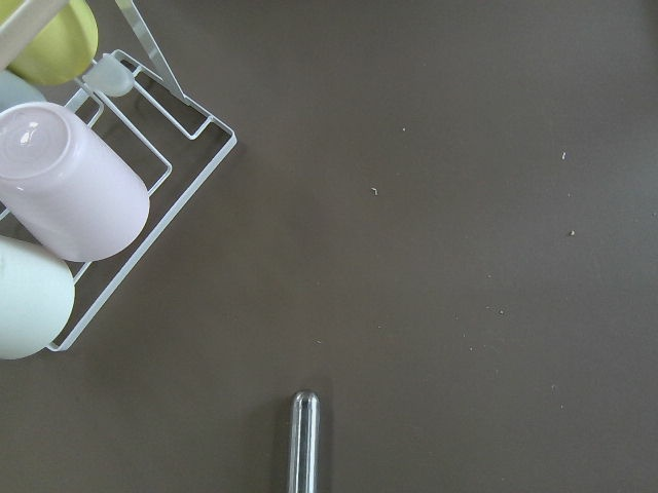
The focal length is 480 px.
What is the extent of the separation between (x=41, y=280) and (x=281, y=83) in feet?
0.853

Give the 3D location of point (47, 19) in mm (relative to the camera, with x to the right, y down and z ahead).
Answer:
(-151, -124, 254)

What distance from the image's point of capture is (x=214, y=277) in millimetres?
402

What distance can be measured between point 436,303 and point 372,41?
0.248 m

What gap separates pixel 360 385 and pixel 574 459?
7.28 inches

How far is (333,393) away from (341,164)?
0.643ft

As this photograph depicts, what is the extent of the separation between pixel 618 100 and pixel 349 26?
261 millimetres

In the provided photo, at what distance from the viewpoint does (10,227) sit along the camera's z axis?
1.309 ft

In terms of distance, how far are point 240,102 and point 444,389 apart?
30.6cm

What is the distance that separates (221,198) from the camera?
413 mm

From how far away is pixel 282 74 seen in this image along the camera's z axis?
43.6 centimetres

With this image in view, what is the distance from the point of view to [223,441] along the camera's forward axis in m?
0.381

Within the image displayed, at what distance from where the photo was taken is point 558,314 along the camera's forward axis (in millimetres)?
410

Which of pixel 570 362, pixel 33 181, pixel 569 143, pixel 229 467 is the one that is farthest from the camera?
pixel 569 143

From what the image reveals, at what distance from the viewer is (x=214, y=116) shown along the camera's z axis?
413 mm

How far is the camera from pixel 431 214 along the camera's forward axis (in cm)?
41.9

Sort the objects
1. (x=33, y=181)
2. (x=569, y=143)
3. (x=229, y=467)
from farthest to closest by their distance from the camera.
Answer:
(x=569, y=143), (x=229, y=467), (x=33, y=181)

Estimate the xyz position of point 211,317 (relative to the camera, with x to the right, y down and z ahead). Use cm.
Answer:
(-9.8, 5.7, 39.6)

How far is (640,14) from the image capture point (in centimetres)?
46.2

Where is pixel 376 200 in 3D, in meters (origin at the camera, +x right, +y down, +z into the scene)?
(0.042, -0.043, 0.420)

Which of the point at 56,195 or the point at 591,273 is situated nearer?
the point at 56,195

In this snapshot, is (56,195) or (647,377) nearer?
(56,195)

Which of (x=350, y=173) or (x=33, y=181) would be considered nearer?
(x=33, y=181)
